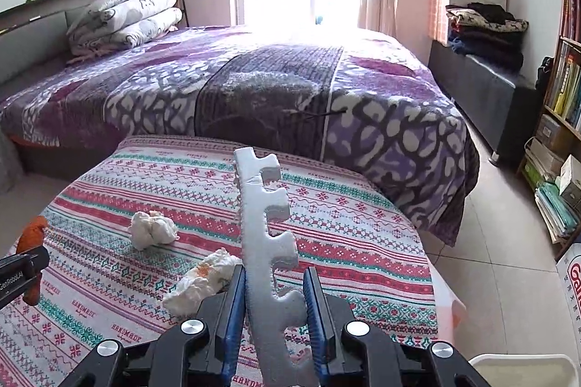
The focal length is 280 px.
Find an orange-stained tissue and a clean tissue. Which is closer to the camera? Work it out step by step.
Orange-stained tissue: at (205, 280), depth ≈ 25.6 cm
Clean tissue: at (152, 229), depth ≈ 30.2 cm
Compare the depths: 25.6 < 30.2
Answer: orange-stained tissue
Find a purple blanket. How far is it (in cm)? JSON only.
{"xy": [259, 92], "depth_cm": 49.2}
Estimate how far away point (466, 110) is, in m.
1.203
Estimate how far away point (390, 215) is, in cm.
37.6
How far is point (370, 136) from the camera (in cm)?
45.6
